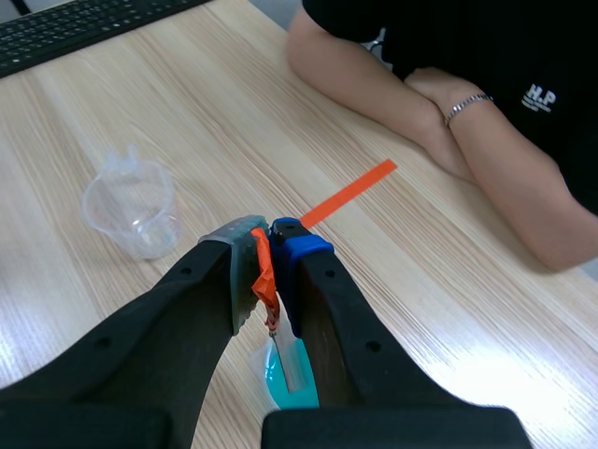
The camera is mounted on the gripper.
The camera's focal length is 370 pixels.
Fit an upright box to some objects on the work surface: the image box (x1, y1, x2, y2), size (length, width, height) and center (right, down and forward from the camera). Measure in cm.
clear plastic cup: [82, 146, 180, 259], [18.4, 9.3, 8.6], [-19.7, -4.9, 44.6] cm

